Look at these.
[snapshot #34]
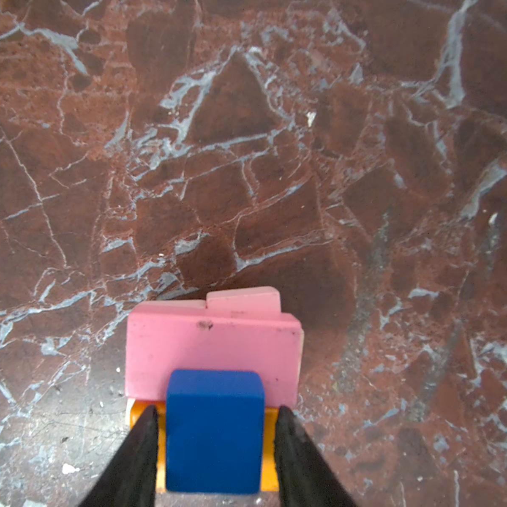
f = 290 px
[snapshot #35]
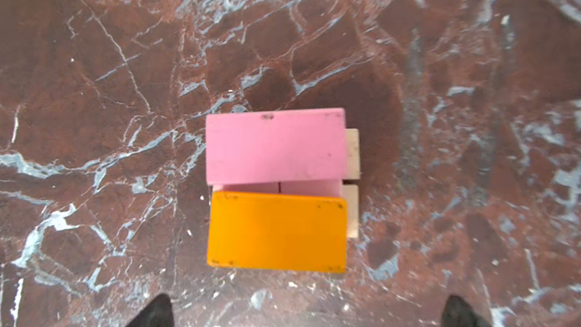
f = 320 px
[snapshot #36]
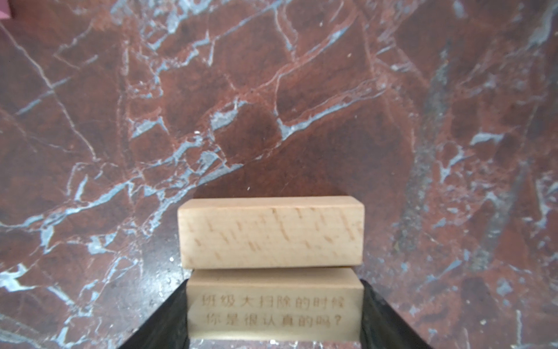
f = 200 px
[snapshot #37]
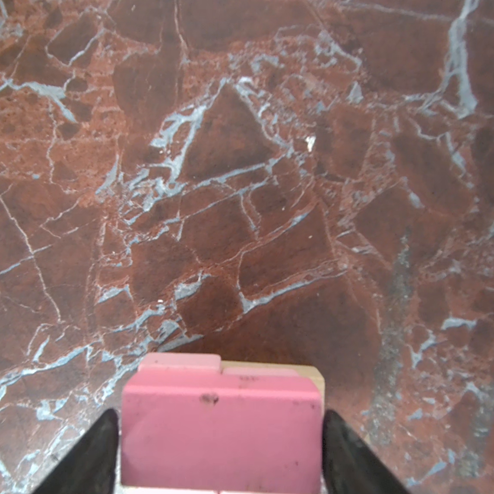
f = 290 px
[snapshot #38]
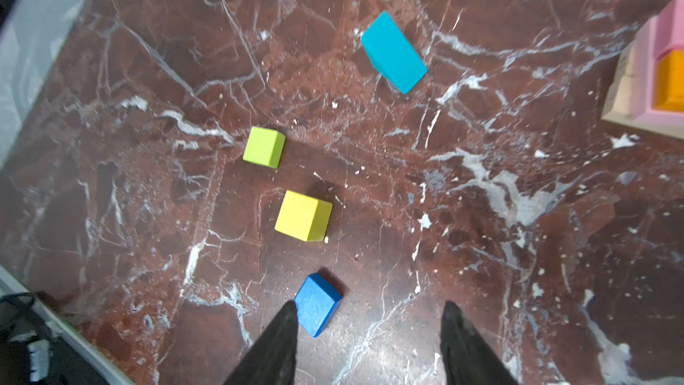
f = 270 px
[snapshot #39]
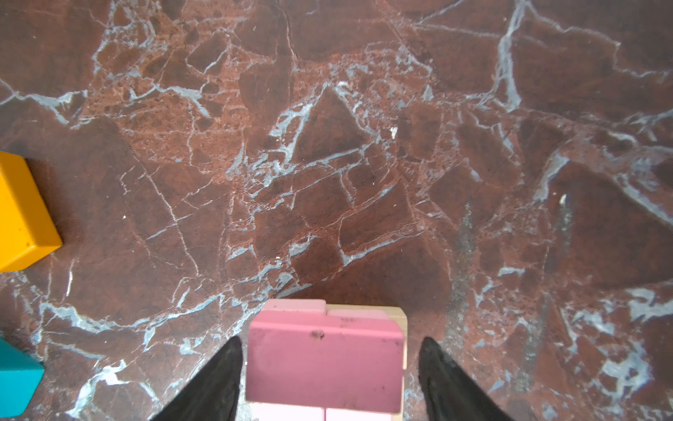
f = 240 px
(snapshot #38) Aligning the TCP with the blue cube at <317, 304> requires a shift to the left.
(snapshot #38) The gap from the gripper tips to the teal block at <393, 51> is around 7in.
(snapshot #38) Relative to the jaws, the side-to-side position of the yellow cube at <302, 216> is 2in left.
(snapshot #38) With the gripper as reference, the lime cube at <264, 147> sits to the left.
